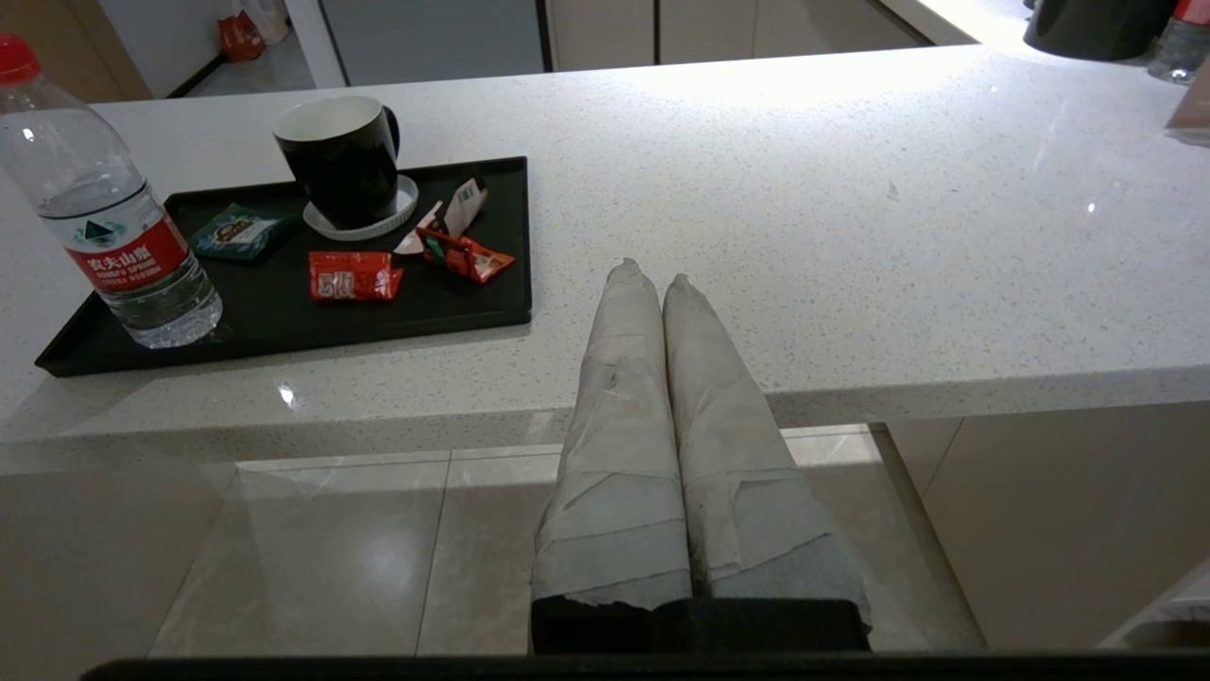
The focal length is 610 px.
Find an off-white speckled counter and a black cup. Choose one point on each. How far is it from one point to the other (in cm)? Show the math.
Off-white speckled counter: pixel (803, 217), depth ≈ 52.2 cm
Black cup: pixel (341, 155), depth ≈ 48.9 cm
Difference in the image plane ≈ 38.5 cm
Depth difference = 52.2 - 48.9 = 3.3 cm
Distance = sqrt(difference in the image plane^2 + depth difference^2) = sqrt(38.5^2 + 3.3^2) = 38.6 cm
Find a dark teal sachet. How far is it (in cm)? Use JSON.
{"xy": [237, 232], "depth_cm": 52.2}
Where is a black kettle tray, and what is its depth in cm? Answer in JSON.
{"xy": [237, 337], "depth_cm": 44.3}
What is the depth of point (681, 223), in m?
0.522
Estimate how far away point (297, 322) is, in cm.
45.4
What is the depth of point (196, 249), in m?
0.509
